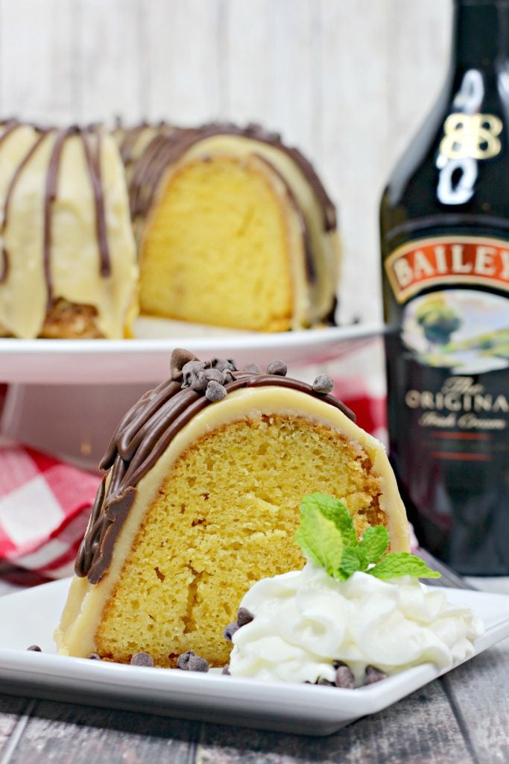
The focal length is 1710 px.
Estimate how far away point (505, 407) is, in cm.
64.2
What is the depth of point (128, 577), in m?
0.497
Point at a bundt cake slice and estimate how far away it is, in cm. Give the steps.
Location: (212, 506)
Edge pixels: (59, 650), (330, 396)
Apparent size = sqrt((330 - 59)**2 + (650 - 396)**2) = 371 px
True size ~ 10.9 cm
Distance from the camera = focal length * true size / apparent size = 1710 * 10.9 / 371 = 50.2 cm
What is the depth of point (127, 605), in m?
0.498
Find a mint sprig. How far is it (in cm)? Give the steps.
Location: (345, 547)
Edge pixels: (300, 519), (438, 577)
Apparent size = sqrt((438 - 300)**2 + (577 - 519)**2) = 150 px
True size ~ 4.1 cm
Distance from the camera = focal length * true size / apparent size = 1710 * 4.1 / 150 = 46.7 cm
